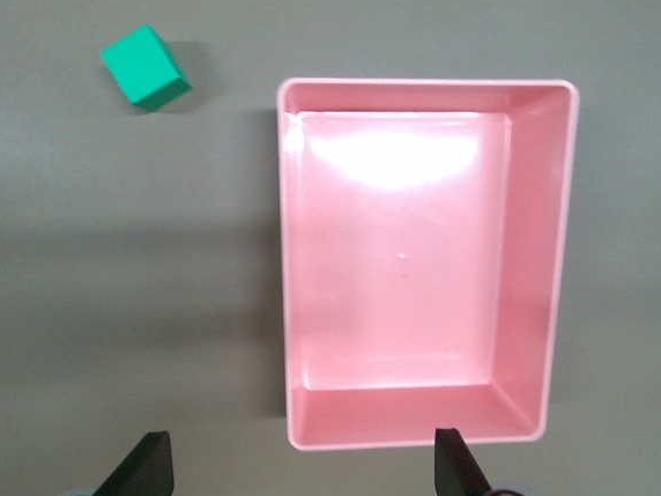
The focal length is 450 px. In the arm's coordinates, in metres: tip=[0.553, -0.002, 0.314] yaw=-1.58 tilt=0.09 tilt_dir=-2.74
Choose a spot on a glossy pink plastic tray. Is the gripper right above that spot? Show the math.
Glossy pink plastic tray: at (426, 187)
Going straight down, the gripper lands at: (309, 271)
Offset right in the image ~ 0.123 m
Offset up in the image ~ 0.086 m
Image right, in the arm's axes = (cos(yaw), sin(yaw)) = (cos(-1.58), sin(-1.58)) = (-0.009, -1.000)
Image up, in the arm's axes = (-sin(yaw), cos(yaw)) = (1.000, -0.009)
Move = offset right * image right + offset up * image up = 0.123 * (-0.009, -1.000) + 0.086 * (1.000, -0.009) = (0.085, -0.124) m
Goal = tip + move = (0.553, -0.002) + (0.085, -0.124) = (0.638, -0.126) m
Length of the move = sqrt(0.085**2 + (-0.124)**2) = 0.150 m
Lined up (within 0.02 m)? 0.150 >= 0.02, so no
